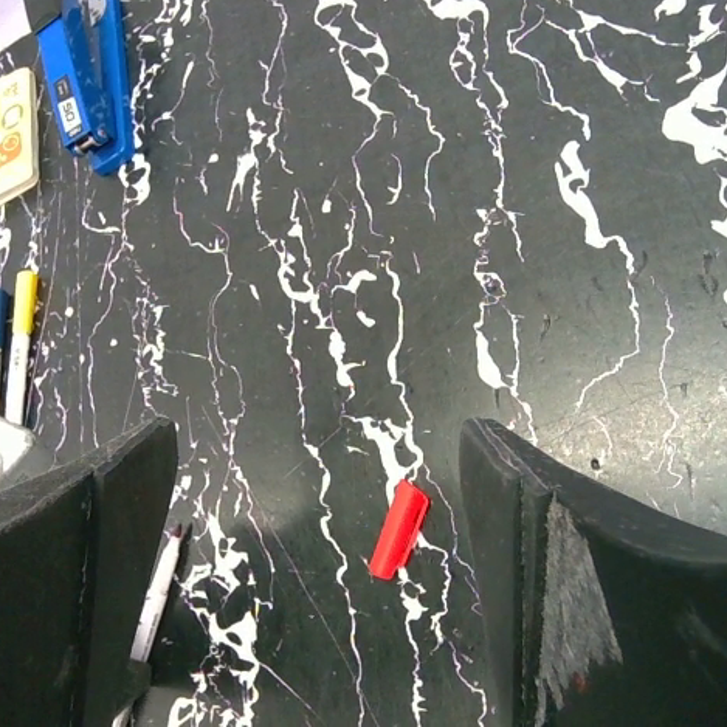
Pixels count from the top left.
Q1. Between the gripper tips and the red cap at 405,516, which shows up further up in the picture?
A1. In the picture, the gripper tips appear further up.

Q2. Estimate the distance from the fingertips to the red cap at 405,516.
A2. Estimated at 124 millimetres.

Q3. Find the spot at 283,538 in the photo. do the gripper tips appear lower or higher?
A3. The gripper tips are higher in the photo.

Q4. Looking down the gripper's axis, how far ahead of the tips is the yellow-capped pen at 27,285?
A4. I'd say 214 millimetres.

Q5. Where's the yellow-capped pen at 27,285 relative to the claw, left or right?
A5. Left.

